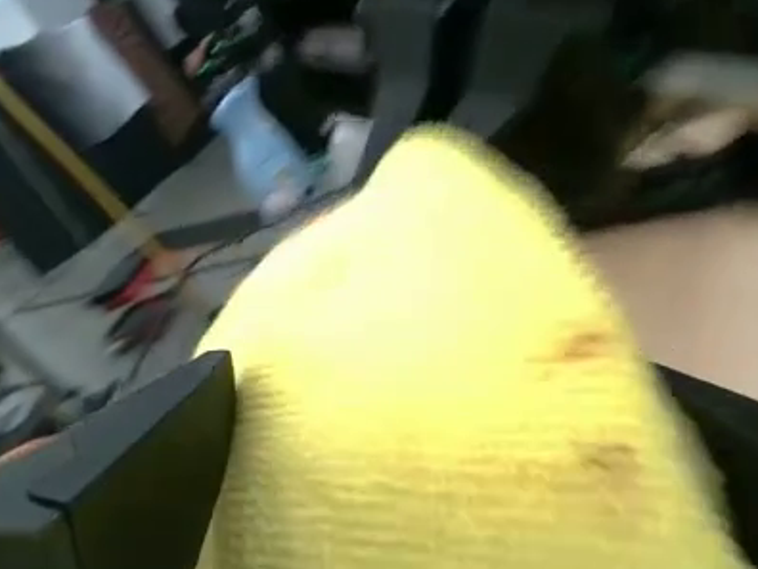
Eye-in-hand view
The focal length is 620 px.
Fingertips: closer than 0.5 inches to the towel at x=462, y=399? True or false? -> false
